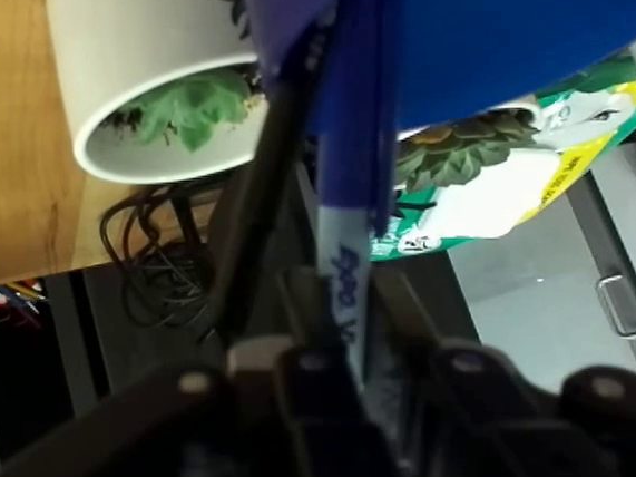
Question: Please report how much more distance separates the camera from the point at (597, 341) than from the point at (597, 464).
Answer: Roughly 347 cm.

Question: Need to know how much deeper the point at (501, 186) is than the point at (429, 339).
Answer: Roughly 37 cm.

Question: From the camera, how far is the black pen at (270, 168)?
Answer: Roughly 13 cm.

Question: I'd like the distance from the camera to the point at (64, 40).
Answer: Roughly 22 cm.

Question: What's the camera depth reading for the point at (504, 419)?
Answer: Roughly 11 cm.

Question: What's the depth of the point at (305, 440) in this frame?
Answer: Roughly 10 cm.

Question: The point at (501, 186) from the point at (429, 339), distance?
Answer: Roughly 38 cm.

